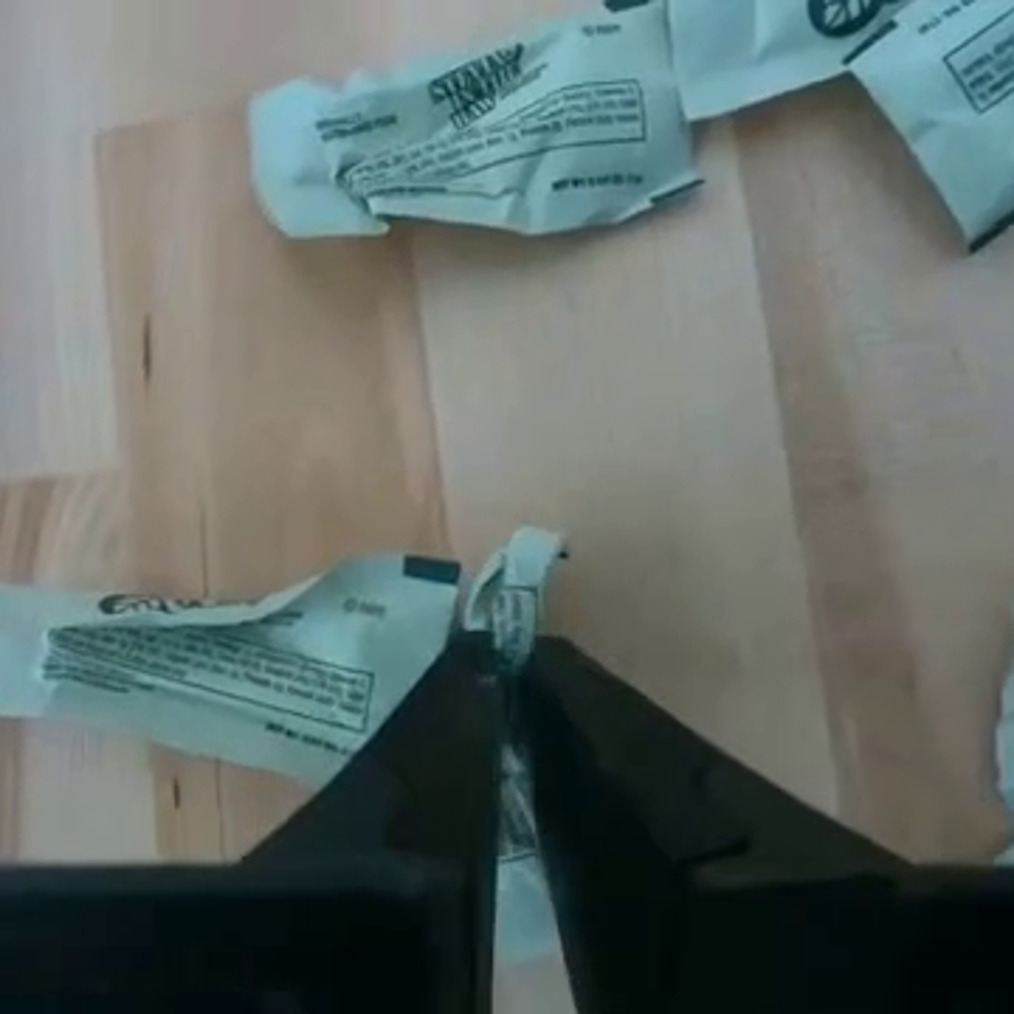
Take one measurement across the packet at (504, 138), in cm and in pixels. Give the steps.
True size ≈ 5.5 cm
Opposite edges: (258, 190), (677, 102)
Size in the image = √((677 − 258)² + (190 − 102)²) = 428 px
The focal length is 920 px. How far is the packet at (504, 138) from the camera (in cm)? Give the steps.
Depth = focal length × true size ÷ size in the image = 920 × 5.5 ÷ 428 = 11.8 cm
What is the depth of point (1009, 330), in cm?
11.2
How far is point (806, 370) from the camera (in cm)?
11.4
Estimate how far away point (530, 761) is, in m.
0.09
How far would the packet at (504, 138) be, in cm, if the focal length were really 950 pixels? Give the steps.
Depth = focal length × true size ÷ size in the image = 950 × 5.5 ÷ 428 = 12.2 cm
